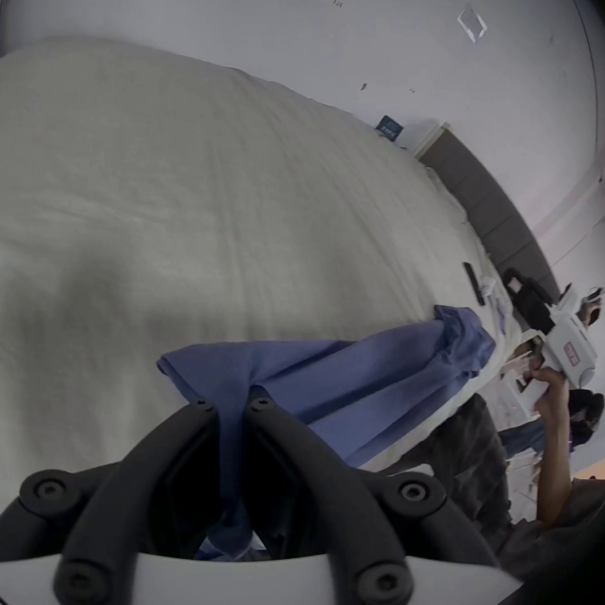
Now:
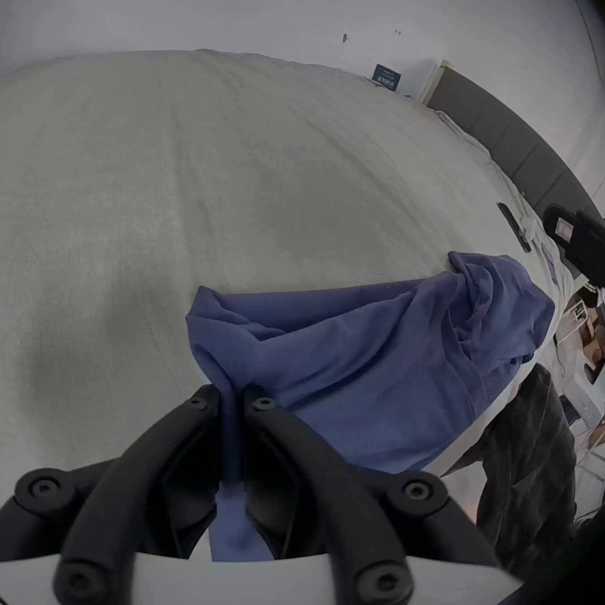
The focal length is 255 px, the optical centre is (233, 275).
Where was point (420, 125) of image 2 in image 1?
[411, 186]
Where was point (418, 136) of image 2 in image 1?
[409, 199]
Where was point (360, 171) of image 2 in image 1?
[368, 239]
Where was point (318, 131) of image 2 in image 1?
[342, 197]
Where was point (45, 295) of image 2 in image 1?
[183, 317]
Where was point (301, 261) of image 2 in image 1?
[336, 308]
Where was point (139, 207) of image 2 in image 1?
[240, 254]
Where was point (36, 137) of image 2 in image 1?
[119, 147]
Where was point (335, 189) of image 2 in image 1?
[354, 254]
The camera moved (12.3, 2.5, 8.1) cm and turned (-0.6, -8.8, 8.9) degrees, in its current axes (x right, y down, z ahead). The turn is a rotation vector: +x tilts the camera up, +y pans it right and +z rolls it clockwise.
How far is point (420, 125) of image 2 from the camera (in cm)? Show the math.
Same point in image 1: (411, 186)
Lens distortion: too large to triangulate
Depth by eye ≈ 56.0 cm
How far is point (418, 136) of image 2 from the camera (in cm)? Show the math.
Same point in image 1: (409, 199)
Lens distortion: too large to triangulate
Depth by eye ≈ 47.7 cm
